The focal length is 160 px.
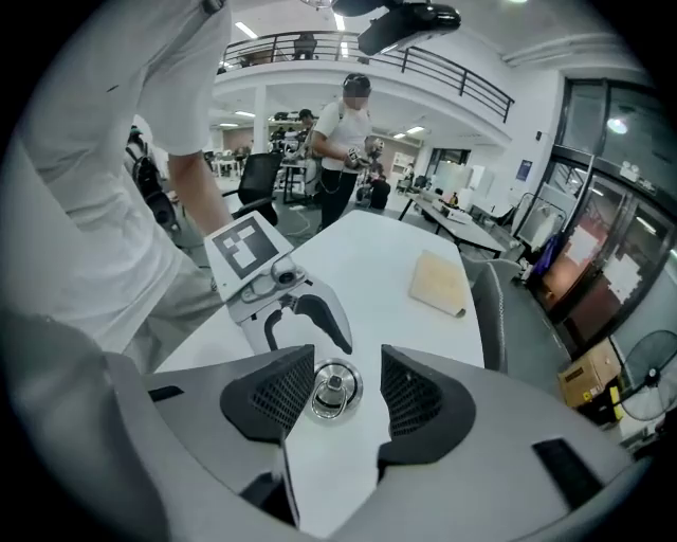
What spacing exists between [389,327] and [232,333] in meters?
0.324

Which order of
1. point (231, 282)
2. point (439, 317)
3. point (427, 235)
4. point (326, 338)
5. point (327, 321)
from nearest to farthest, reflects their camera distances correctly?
point (231, 282) → point (327, 321) → point (326, 338) → point (439, 317) → point (427, 235)

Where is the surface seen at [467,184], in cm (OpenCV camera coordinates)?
(285.2, -201.9, 294.8)

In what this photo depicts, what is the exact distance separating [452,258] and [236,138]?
5.139 m

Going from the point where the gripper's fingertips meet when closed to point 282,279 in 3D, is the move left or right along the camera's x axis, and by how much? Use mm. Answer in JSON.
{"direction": "left", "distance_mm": 64}

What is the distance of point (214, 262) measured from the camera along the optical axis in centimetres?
12.7

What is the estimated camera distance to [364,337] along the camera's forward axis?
0.304 m

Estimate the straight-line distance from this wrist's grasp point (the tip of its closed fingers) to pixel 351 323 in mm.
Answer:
227

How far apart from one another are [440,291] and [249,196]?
1453 millimetres

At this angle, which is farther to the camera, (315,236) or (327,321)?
(315,236)

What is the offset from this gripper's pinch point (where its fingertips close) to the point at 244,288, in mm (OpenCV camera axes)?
(-101, -34, 49)

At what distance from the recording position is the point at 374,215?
29.53 inches

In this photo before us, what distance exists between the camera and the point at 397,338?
30.7 centimetres

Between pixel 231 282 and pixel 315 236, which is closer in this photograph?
pixel 231 282

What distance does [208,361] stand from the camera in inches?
8.56

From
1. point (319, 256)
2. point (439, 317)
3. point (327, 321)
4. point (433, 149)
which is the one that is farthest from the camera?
point (433, 149)

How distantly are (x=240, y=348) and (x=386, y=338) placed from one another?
0.284 meters

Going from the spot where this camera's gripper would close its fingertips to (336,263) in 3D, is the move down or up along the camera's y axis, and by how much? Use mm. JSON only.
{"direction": "up", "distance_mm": 75}

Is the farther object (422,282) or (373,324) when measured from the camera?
(422,282)

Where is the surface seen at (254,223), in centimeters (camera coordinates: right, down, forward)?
(-9.8, -5.0, 15.5)

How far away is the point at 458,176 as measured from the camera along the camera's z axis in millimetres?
3082

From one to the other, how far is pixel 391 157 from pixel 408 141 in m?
0.777

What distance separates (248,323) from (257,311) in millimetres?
16

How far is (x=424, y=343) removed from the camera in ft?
0.981

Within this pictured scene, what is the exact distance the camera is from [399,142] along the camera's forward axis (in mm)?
3781

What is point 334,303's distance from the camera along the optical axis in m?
0.199

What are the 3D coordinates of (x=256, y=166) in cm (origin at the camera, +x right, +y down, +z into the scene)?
(-73.4, -86.0, 108.6)
